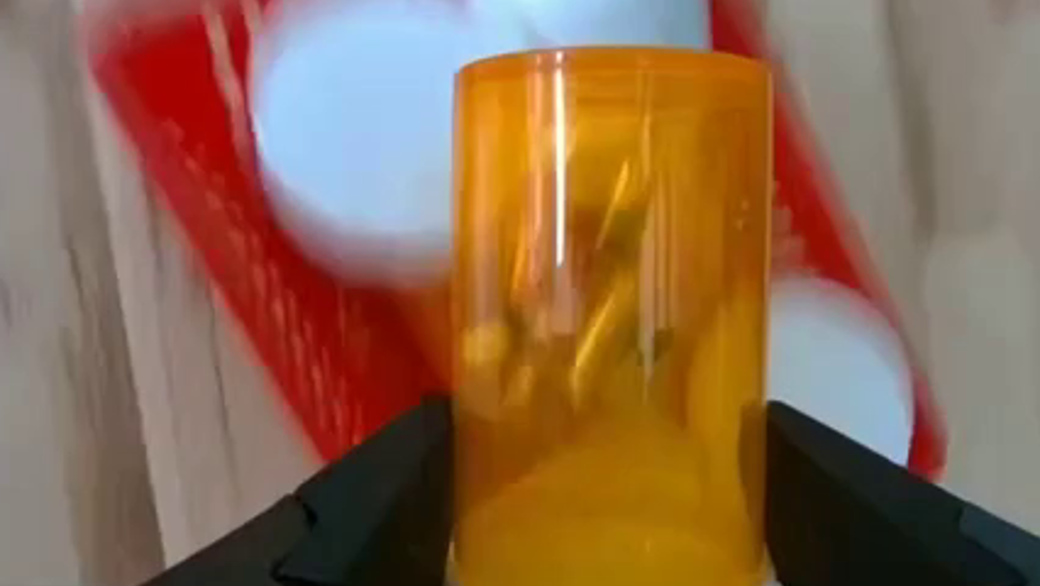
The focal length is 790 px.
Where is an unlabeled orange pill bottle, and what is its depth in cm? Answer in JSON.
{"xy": [609, 323], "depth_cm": 8.5}
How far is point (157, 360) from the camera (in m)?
0.177
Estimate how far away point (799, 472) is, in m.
0.090
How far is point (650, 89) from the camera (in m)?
0.084
